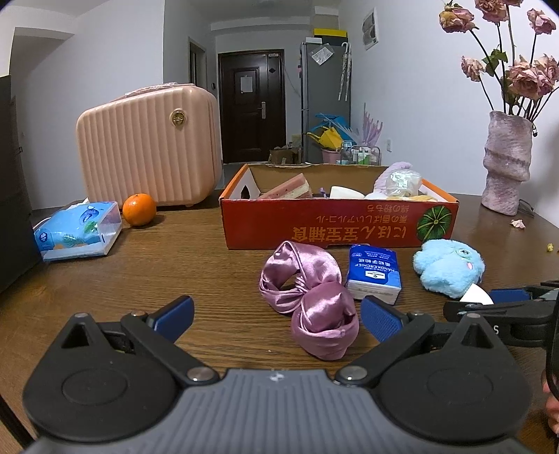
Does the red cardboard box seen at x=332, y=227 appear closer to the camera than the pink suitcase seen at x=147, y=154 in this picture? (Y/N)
Y.
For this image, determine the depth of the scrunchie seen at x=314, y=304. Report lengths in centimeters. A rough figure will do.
About 17 cm.
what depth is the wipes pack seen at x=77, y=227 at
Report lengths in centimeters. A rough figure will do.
About 31 cm.
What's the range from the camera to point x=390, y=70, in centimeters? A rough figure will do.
About 149 cm.
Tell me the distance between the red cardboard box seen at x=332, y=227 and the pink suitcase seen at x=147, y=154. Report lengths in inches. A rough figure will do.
About 14 in.
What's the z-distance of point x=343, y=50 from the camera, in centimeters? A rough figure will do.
About 238 cm.
